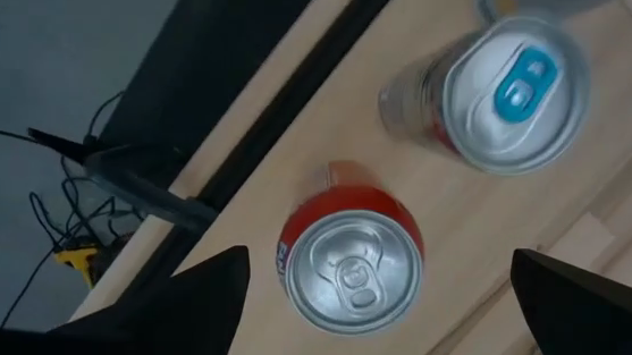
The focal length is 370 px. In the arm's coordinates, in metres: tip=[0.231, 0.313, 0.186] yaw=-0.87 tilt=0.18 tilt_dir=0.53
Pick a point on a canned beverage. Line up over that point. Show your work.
Canned beverage: pixel (351, 242)
Spot straight below the gripper: (381, 238)
Error right in the image ≈ -0.011 m
Error up in the image ≈ -0.001 m
Image right, in the arm's axes = (cos(yaw), sin(yaw)) = (cos(-0.87), sin(-0.87)) = (0.645, -0.764)
Image up, in the arm's axes = (-sin(yaw), cos(yaw)) = (0.764, 0.645)
Move = error right · image right + error up · image up = -0.011 · (0.645, -0.764) + (-0.001) · (0.764, 0.645) = (-0.008, 0.008) m
Target = tip + move = (0.231, 0.313) + (-0.008, 0.008) = (0.223, 0.321) m
Length of the move = √((-0.008)² + 0.008²) = 0.011 m
Already lined up (within 0.02 m)? 0.011 < 0.02, so yes
